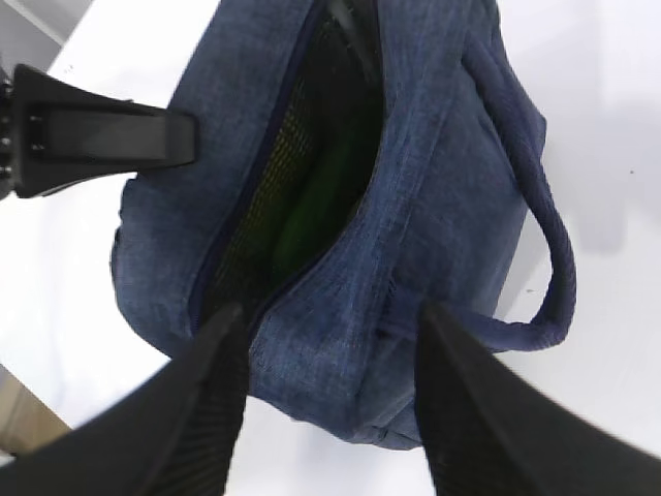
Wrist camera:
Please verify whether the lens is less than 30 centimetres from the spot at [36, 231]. No
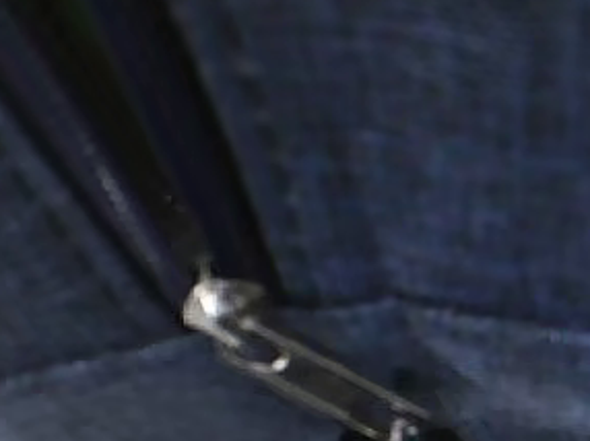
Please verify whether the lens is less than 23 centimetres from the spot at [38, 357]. Yes
